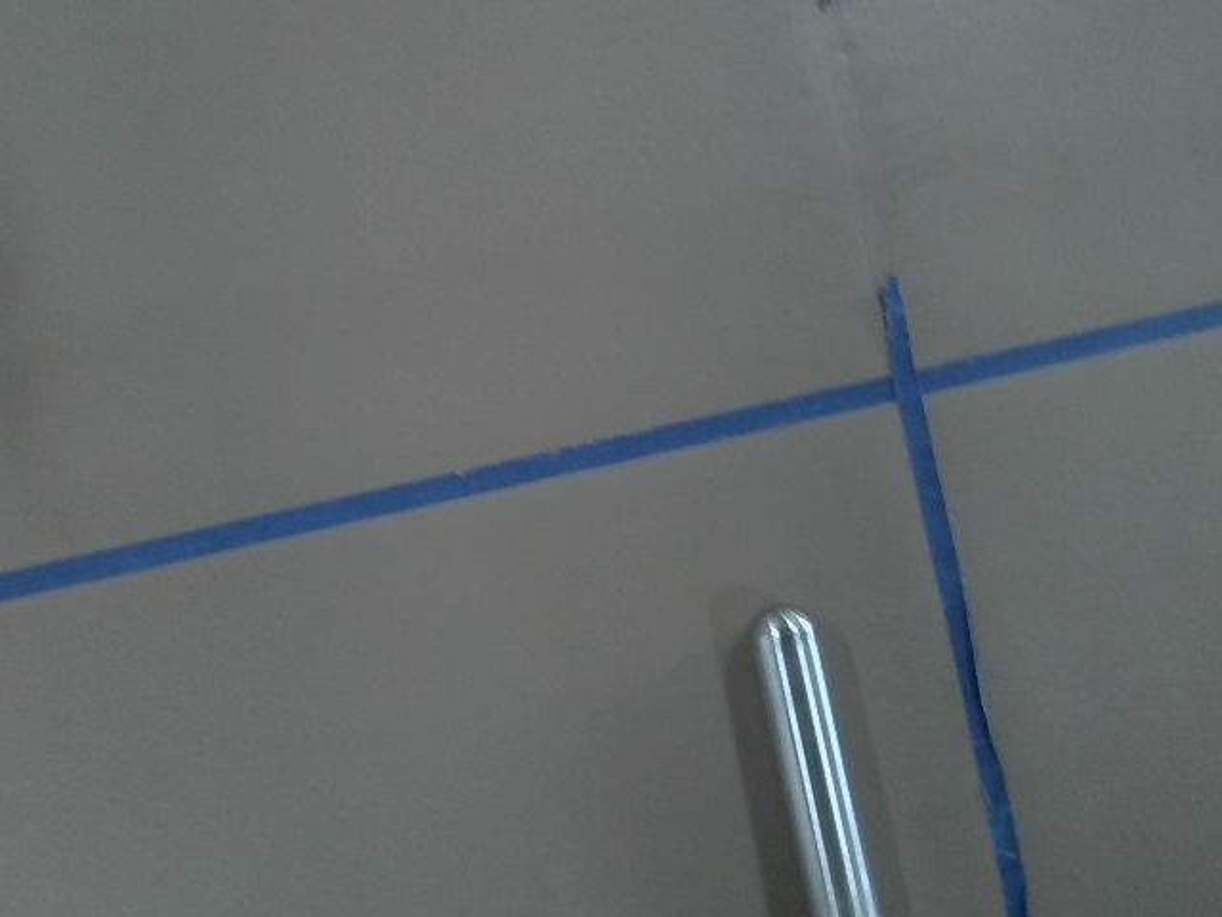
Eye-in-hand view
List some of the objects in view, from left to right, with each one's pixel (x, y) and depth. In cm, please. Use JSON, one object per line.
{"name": "blue tape strip", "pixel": [105, 564], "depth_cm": 29.2}
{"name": "silver metal rod", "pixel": [825, 824], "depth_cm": 31.6}
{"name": "blue tape strip", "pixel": [907, 392], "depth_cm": 31.6}
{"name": "blue tape strip", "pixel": [978, 369], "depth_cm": 31.9}

